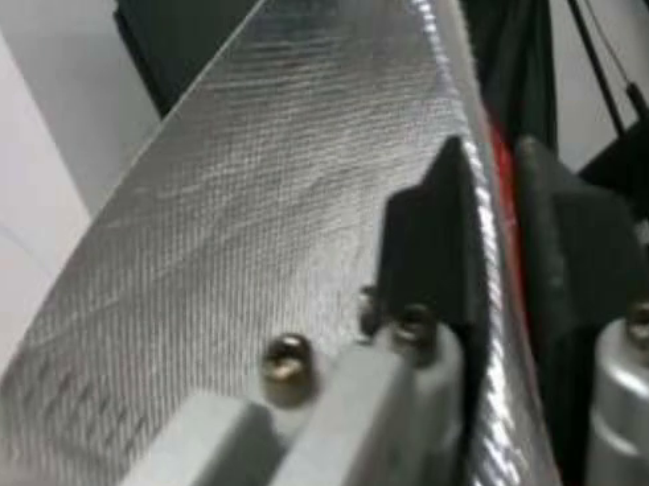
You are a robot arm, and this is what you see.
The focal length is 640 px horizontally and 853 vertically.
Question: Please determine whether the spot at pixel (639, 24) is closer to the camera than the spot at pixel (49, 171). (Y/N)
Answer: N

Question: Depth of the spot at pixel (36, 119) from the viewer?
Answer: Around 936 mm

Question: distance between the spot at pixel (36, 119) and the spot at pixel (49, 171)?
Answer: Around 55 mm

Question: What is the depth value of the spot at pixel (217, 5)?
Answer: Around 939 mm

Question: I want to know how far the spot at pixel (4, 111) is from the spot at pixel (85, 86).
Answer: Around 106 mm

